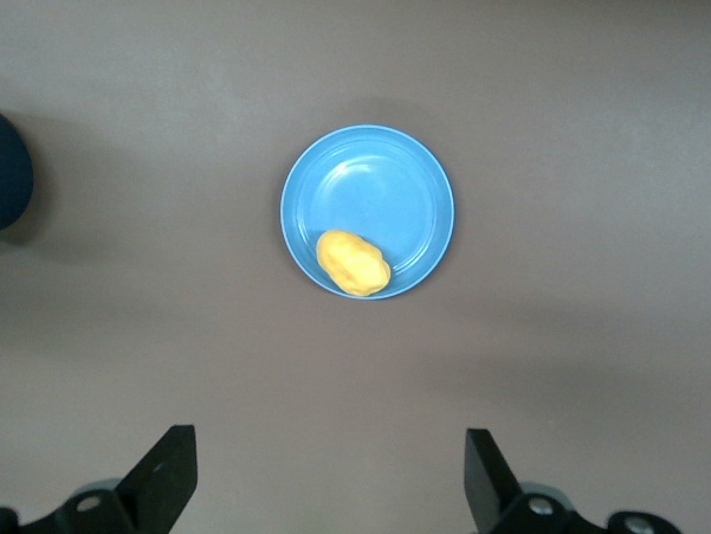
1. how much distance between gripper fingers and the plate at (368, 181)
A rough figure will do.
It measures 406 mm.
